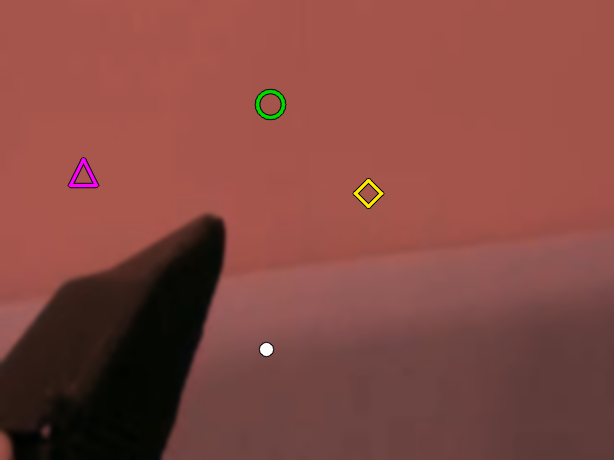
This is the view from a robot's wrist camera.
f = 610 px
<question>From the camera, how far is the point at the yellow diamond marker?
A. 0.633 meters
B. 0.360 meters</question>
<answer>A</answer>
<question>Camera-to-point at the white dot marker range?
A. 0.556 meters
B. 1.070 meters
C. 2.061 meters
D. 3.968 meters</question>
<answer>A</answer>
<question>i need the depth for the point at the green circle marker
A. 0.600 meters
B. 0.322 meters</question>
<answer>A</answer>
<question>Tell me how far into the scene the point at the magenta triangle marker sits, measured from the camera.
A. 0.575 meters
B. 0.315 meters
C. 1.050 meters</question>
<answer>A</answer>
